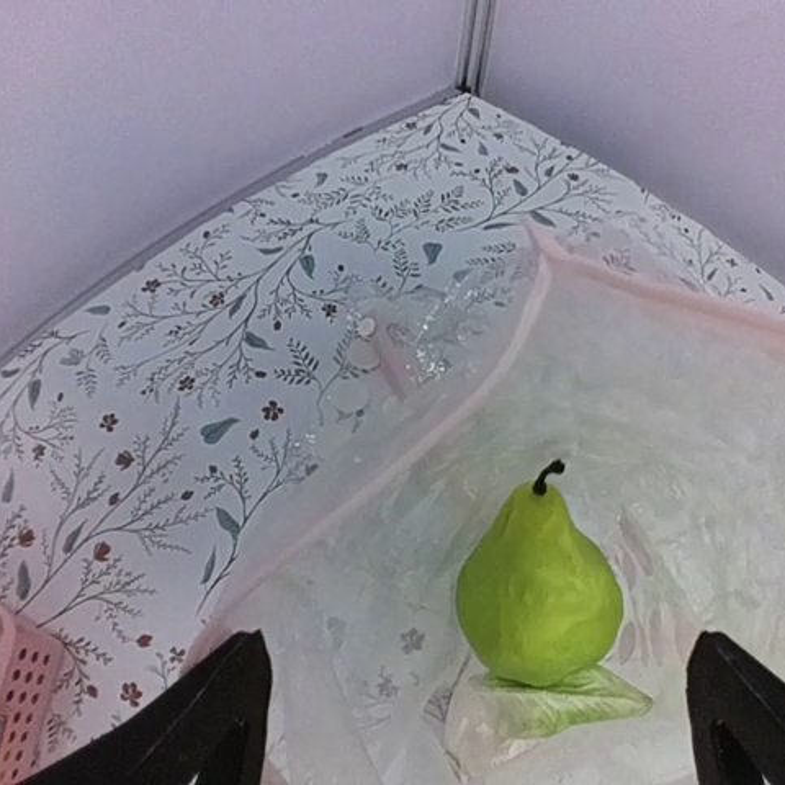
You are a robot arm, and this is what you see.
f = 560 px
Question: How far ahead along the tool axis is the green pear from the TCP?
1. 29 cm 2. 8 cm 3. 15 cm 4. 53 cm
Answer: 2.

Question: Horizontal alignment with the green pear requires moving which way, left or right?
1. left 2. right
Answer: 2.

